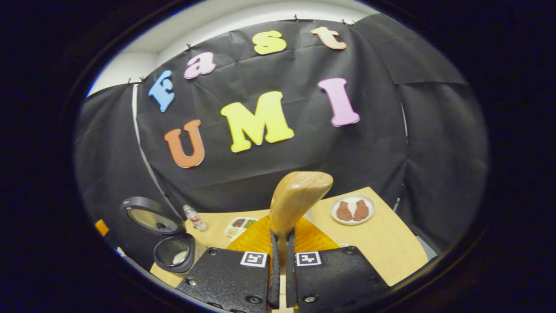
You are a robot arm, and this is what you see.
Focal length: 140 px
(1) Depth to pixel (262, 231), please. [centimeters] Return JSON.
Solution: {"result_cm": 10.6}
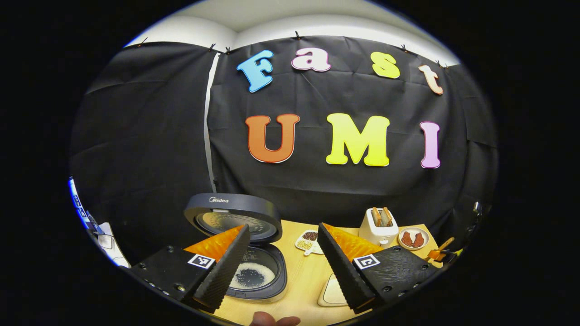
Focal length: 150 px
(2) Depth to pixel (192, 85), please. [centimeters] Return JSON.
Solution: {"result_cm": 60.6}
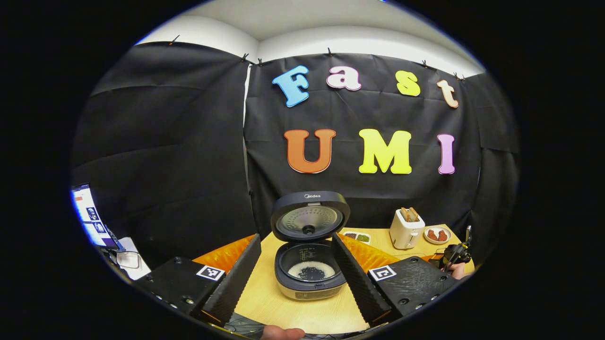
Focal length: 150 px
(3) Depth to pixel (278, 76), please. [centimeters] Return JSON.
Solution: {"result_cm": 84.5}
